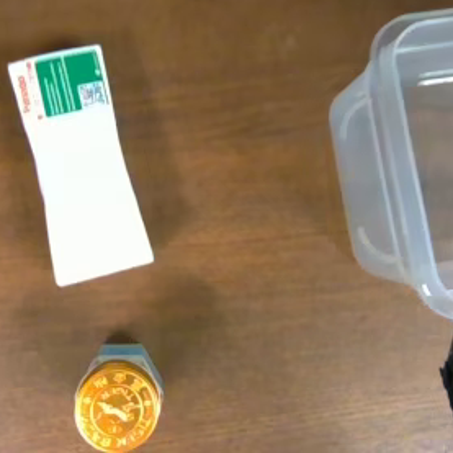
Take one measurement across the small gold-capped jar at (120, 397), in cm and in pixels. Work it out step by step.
Actual span: about 3.9 cm
Edges: (78, 383), (160, 410)
Span in pixels = sqrt((160 - 78)^2 + (410 - 383)^2) = 86 px
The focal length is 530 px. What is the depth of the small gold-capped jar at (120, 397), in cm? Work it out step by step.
Distance = focal length * actual span / span in pixels = 530 * 3.9 / 86 = 24.0 cm
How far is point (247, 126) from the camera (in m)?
0.320
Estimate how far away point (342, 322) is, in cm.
30.9
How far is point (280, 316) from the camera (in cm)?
30.6
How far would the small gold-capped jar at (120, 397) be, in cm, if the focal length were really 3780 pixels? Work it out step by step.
Distance = focal length * actual span / span in pixels = 3780 * 3.9 / 86 = 171.4 cm
